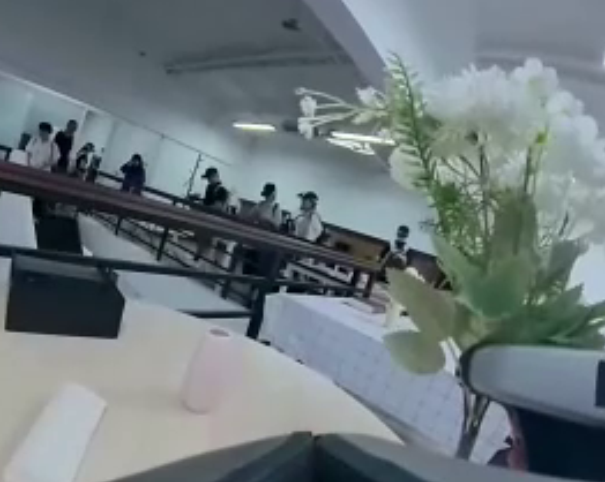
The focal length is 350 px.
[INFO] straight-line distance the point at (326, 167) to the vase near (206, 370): 500.3 cm
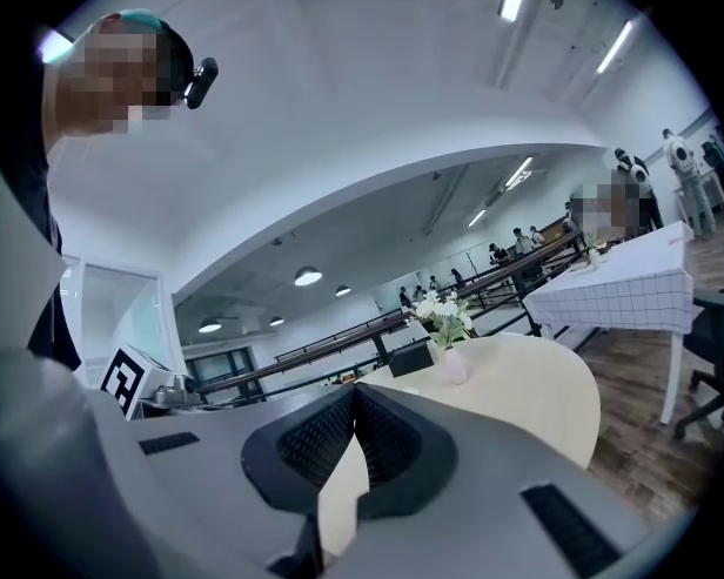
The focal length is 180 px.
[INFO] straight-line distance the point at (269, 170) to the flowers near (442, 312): 188.5 cm
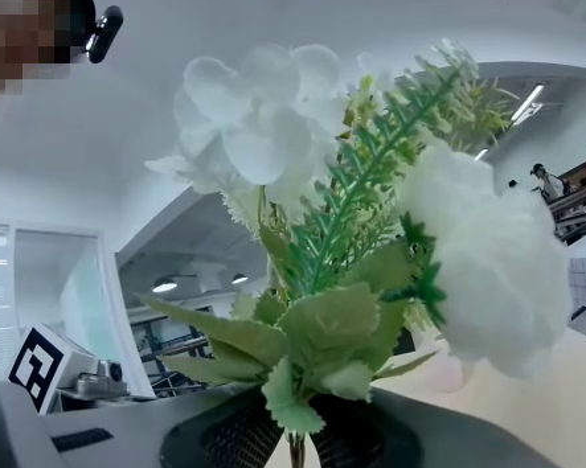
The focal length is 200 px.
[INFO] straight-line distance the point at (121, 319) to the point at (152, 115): 193.8 cm
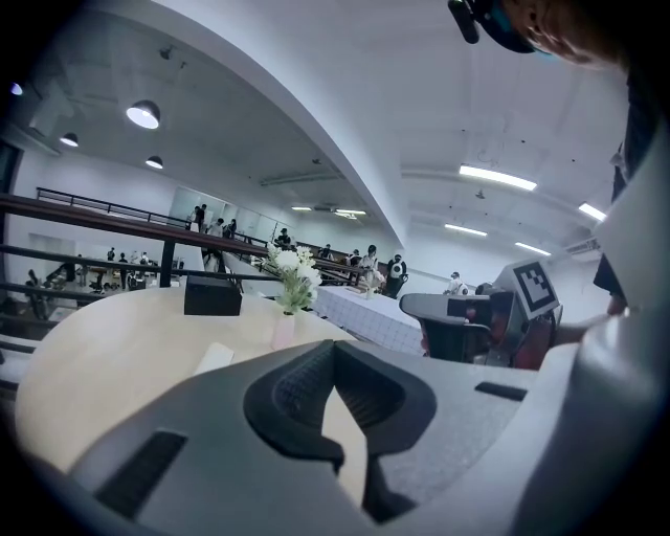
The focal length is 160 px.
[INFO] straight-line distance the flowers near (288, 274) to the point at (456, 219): 544.6 cm
